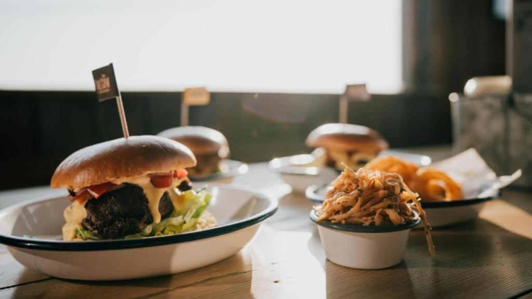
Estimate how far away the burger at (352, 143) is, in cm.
86.2
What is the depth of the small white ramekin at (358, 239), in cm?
40.5
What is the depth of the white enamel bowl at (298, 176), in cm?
67.1
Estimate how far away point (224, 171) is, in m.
0.715
